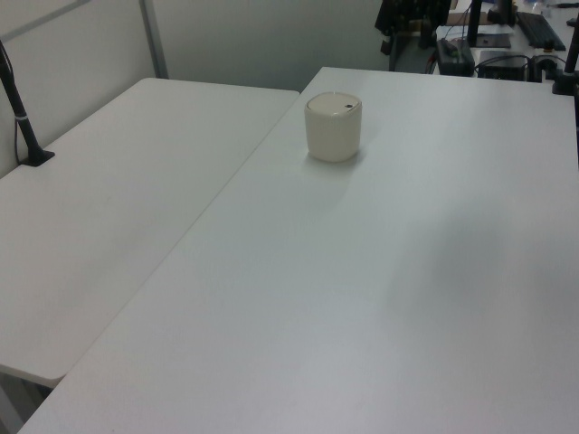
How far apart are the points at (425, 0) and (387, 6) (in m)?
0.077
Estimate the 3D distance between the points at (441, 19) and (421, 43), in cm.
5.7
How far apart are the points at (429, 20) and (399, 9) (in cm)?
6.5
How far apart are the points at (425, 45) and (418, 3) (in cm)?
10.1
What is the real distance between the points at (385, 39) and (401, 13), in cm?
5.1
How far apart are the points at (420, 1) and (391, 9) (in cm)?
6.4
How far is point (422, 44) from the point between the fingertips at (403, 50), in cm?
4.4
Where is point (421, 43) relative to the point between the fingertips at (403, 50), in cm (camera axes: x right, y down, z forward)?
3.7, -1.7, 1.7
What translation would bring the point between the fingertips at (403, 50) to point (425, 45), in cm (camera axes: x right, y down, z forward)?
4.3, -1.1, 0.8
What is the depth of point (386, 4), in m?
0.958
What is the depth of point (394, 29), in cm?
98.5
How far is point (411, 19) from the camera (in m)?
0.983
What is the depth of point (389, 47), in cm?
100.9
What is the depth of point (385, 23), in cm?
96.6
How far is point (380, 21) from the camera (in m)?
0.982
